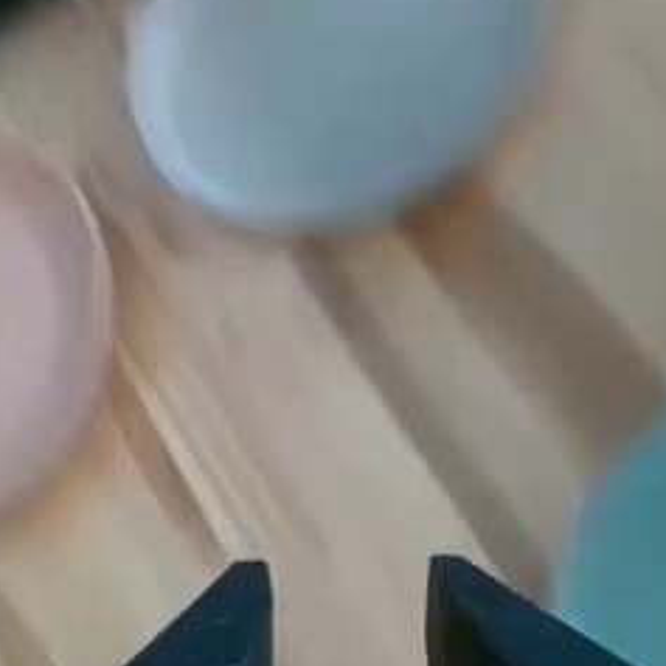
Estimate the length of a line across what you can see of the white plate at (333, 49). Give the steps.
Physical size ≈ 18.0 cm
Edge pixels: (130, 82), (524, 82)
Apparent size = 524 − 130 = 394 px
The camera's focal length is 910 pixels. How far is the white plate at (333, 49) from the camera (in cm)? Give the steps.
Depth = focal length × physical size ÷ apparent size = 910 × 18.0 ÷ 394 = 41.6 cm
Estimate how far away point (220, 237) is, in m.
0.409
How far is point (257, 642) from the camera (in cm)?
8.3
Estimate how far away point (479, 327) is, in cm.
35.6
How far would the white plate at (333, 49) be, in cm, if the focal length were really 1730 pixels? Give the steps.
Depth = focal length × physical size ÷ apparent size = 1730 × 18.0 ÷ 394 = 79.0 cm
